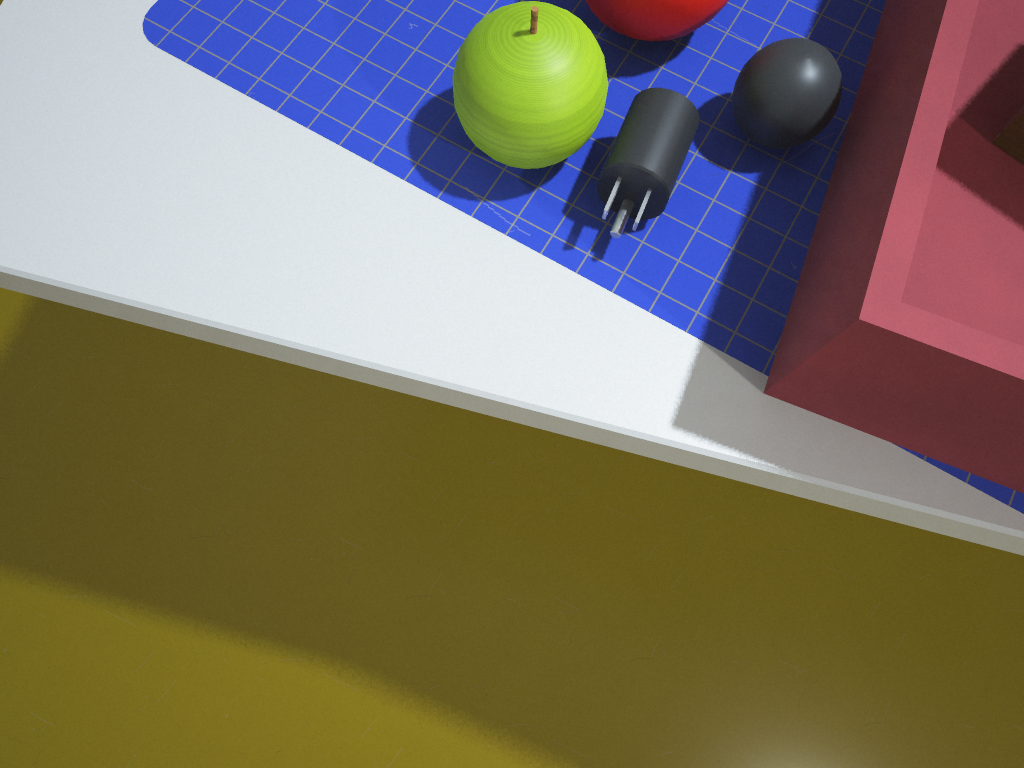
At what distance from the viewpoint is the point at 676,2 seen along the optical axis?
10.92 inches

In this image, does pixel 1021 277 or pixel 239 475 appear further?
pixel 239 475

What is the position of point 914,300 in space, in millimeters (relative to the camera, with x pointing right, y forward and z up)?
(165, 280, 34)

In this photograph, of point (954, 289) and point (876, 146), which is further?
point (954, 289)

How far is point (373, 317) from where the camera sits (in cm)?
27.7

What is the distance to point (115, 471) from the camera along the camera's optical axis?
890 mm

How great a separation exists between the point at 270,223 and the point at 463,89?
0.099m

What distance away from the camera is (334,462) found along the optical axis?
89.9cm

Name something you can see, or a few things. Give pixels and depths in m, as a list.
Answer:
- charger (647, 156): 0.261 m

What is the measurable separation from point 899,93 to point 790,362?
105 millimetres

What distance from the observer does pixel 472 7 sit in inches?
12.80

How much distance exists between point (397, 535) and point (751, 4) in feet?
2.330

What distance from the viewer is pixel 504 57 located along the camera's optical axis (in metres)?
0.249

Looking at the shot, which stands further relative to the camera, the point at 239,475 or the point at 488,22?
the point at 239,475

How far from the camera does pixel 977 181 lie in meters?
0.298

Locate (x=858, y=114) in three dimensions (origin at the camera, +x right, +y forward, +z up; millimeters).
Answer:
(150, 296, 117)

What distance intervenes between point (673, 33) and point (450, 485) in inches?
26.69

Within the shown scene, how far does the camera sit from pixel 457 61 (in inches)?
10.42
